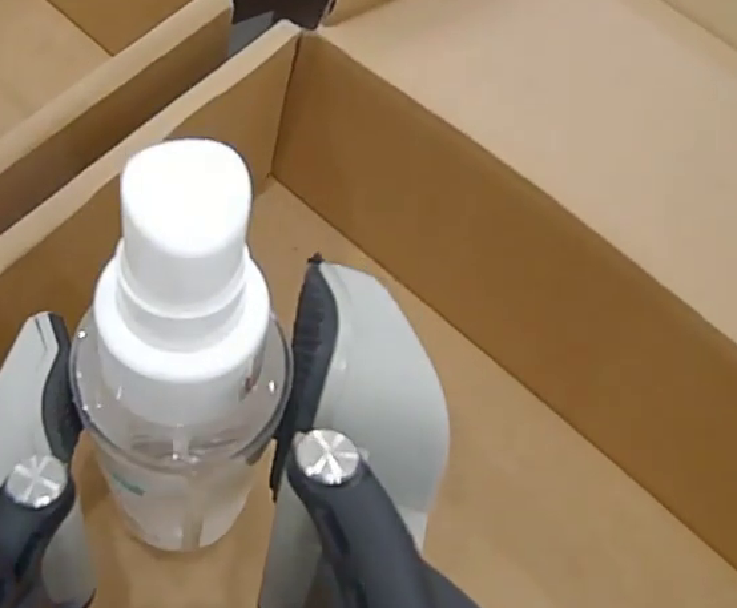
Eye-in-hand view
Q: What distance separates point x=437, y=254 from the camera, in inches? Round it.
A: It's roughly 8 in from the lens.
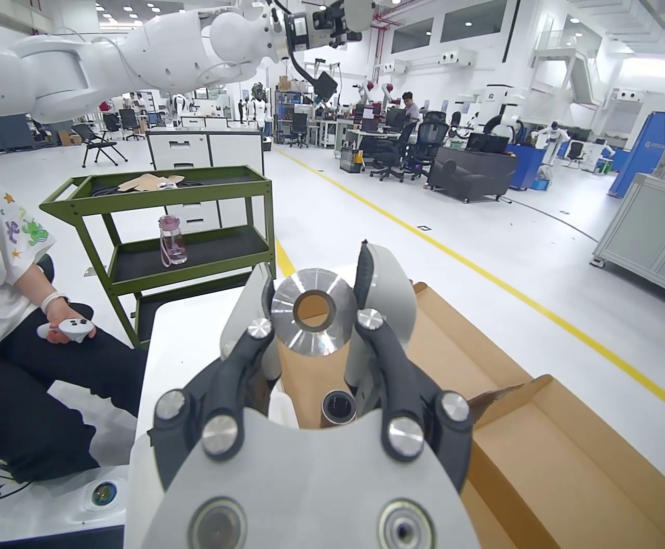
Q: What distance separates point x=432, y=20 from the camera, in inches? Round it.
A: It's roughly 192 in from the lens.
